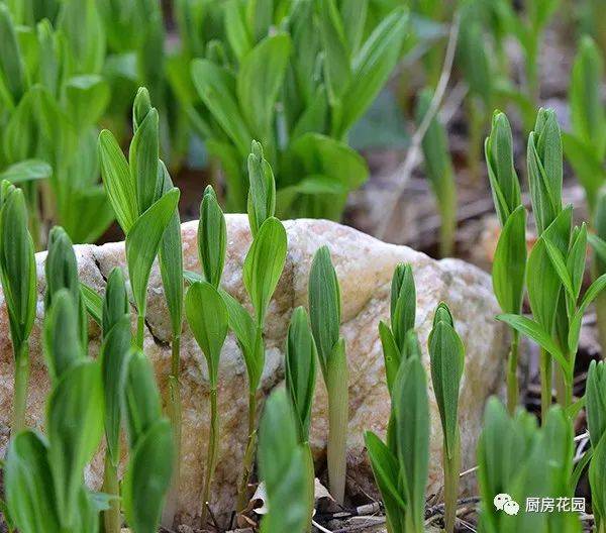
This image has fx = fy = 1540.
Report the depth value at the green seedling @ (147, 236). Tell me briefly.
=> The green seedling @ (147, 236) sits about 64.0cm away.
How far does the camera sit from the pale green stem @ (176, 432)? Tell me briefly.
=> Estimated at 67.0cm.
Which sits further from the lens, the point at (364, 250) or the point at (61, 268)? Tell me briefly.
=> The point at (364, 250) is deeper.
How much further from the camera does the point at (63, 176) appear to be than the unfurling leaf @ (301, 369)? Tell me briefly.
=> 21.6cm more distance.
